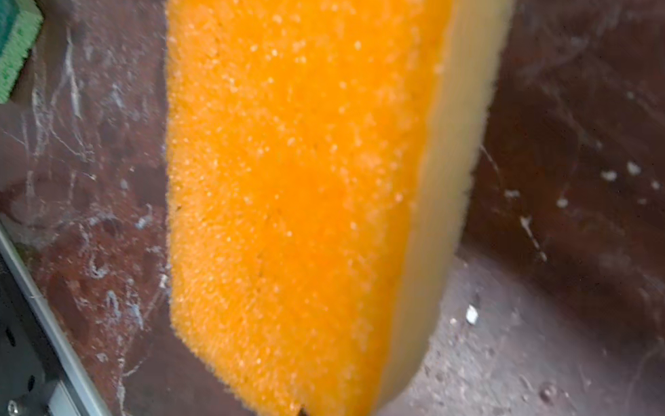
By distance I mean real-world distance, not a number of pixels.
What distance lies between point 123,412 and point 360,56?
259mm

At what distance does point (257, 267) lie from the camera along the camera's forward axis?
91 millimetres

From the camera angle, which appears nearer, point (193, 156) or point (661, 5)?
point (193, 156)

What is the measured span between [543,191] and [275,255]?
0.322 ft

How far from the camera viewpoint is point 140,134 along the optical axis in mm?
246

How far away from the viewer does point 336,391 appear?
8.3cm

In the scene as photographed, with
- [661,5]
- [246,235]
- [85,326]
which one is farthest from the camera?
[85,326]

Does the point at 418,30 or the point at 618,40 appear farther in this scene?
the point at 618,40

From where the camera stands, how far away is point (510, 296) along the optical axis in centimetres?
15.3

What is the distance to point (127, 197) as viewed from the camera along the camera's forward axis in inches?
9.98

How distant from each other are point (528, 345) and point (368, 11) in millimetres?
123

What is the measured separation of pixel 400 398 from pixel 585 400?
6.0cm

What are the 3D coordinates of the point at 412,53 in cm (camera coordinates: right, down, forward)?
(1.1, -2.0, 6.1)

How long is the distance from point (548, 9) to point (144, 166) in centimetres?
20.3

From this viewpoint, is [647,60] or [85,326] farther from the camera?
[85,326]

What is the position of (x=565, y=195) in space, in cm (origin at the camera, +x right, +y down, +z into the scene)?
(7.1, -0.4, 14.3)

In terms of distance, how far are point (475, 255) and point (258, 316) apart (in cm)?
9.0

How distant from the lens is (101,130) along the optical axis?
264 mm

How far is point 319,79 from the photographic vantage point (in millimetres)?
73

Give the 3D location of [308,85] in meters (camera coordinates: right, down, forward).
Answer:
(-0.004, -0.019, 0.075)

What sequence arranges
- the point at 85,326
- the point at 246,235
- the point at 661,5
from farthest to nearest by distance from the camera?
the point at 85,326
the point at 661,5
the point at 246,235

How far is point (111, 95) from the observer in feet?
0.848

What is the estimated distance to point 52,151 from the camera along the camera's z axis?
0.291 metres
